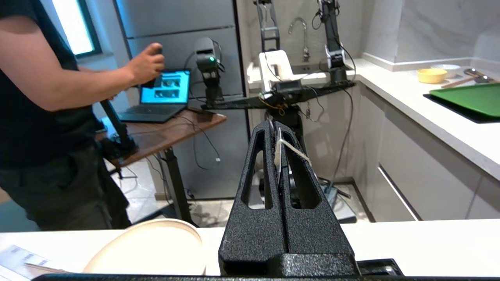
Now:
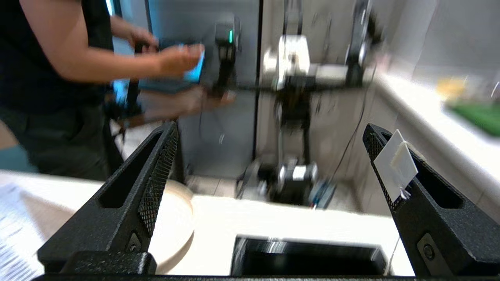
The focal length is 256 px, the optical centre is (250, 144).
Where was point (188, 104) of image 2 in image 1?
[180, 131]
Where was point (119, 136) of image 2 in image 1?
[116, 175]
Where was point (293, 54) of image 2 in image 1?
[275, 66]
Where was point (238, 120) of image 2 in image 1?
[231, 138]
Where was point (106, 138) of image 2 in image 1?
[102, 179]
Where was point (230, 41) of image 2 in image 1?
[212, 64]
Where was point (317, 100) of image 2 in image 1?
[306, 105]
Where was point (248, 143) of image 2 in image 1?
[244, 159]
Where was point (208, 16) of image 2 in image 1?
[187, 42]
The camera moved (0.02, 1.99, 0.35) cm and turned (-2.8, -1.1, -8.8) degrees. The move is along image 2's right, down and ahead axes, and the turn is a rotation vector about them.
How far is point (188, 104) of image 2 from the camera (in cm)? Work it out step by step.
Match in image 1: (180, 131)
Lens distortion: small
Without the rotation = (180, 131) rotated by (2.8, 1.1, 8.8) degrees = (189, 108)
Parallax in y = 108 - 104 = 4 px, too small to triangulate
Depth ~ 107.2 cm
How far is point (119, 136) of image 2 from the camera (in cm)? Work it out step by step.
Match in image 1: (116, 175)
Lens distortion: small
Without the rotation = (116, 175) rotated by (2.8, 1.1, 8.8) degrees = (120, 142)
Parallax in y = 142 - 136 = 6 px, too small to triangulate
Depth ~ 93.3 cm
